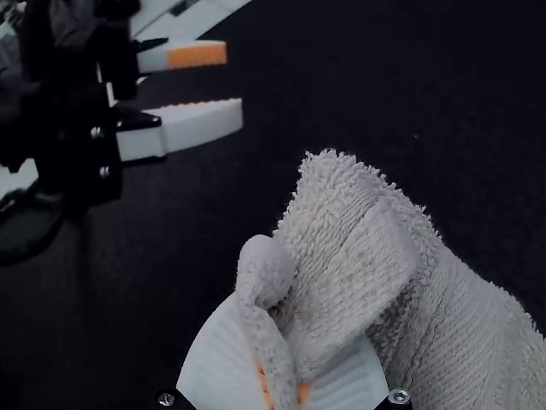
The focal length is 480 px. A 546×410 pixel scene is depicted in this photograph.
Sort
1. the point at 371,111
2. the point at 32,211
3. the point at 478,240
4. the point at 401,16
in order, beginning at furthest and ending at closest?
the point at 32,211, the point at 401,16, the point at 371,111, the point at 478,240

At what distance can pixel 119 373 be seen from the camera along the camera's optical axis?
291 millimetres

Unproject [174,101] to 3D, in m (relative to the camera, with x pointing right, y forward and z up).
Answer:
(-0.098, 0.452, 0.103)

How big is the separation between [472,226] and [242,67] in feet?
0.897

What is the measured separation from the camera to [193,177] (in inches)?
14.48

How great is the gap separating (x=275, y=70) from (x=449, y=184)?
0.669 ft

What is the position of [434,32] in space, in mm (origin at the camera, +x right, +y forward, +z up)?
(130, 339, 140)

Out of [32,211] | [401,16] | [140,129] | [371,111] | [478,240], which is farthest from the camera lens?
[32,211]

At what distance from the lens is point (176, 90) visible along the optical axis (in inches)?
18.17

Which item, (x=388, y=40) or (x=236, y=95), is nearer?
(x=388, y=40)

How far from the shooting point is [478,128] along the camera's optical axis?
269 mm

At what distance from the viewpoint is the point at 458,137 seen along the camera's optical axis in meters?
0.273

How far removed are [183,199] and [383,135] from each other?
6.17 inches

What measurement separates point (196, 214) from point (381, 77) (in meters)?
0.170

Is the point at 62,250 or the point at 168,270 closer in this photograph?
the point at 168,270

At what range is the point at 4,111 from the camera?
0.203 m

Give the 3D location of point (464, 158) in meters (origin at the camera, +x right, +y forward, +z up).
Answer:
(0.114, 0.263, 0.028)

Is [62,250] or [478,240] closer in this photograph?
[478,240]

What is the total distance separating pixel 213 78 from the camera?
442 mm

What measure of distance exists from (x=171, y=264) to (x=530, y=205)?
238 millimetres

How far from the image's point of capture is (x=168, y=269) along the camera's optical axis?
32.4cm

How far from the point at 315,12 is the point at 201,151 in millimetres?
184

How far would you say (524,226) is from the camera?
0.220 metres
